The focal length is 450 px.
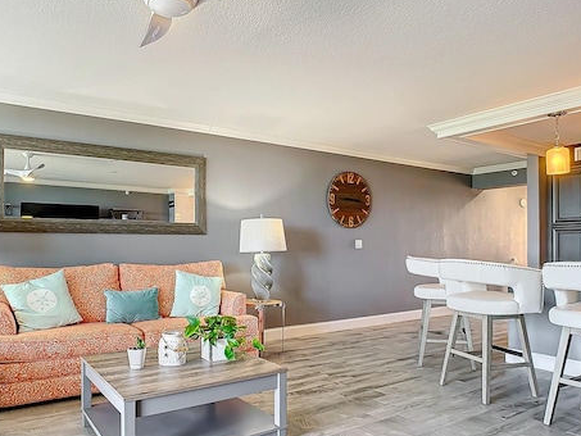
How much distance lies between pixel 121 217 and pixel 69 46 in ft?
5.63

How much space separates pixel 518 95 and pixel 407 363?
2454 mm

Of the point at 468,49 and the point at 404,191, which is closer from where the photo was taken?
the point at 468,49

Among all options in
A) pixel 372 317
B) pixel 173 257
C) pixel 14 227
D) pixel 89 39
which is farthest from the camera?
pixel 372 317

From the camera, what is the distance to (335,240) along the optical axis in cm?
567

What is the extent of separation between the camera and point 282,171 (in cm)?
524

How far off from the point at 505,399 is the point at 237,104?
310cm

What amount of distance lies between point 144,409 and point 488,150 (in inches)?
201

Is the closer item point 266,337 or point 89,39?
point 89,39

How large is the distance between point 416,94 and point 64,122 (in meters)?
3.01

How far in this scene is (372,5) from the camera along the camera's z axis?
2424mm

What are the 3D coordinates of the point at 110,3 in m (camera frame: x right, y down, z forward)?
(-0.93, -1.10, 2.32)

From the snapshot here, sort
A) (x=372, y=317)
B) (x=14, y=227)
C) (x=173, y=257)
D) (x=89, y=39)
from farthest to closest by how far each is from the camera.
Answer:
1. (x=372, y=317)
2. (x=173, y=257)
3. (x=14, y=227)
4. (x=89, y=39)

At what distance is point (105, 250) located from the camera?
4.03 metres

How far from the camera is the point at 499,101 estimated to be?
13.2ft

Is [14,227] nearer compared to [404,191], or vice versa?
[14,227]

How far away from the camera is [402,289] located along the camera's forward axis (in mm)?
6331

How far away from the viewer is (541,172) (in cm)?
518

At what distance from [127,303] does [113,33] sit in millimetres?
2006

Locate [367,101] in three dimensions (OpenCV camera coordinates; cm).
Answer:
(65, -99, 396)

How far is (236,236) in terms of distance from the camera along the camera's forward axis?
4804 millimetres

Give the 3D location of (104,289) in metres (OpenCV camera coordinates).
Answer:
(-1.57, 0.60, 3.63)

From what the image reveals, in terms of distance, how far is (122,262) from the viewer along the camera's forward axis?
4.11 metres
